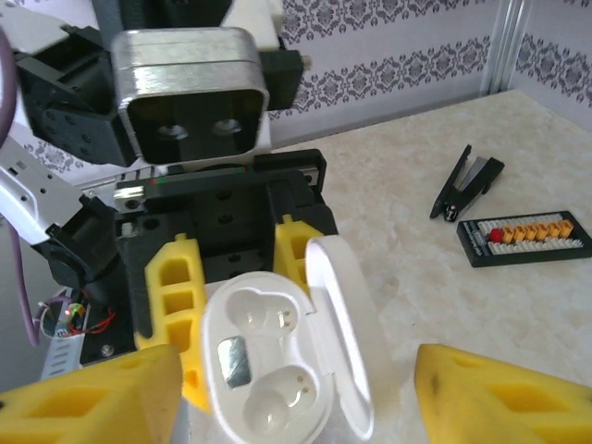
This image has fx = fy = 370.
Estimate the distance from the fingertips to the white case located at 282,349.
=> 3.0 cm.
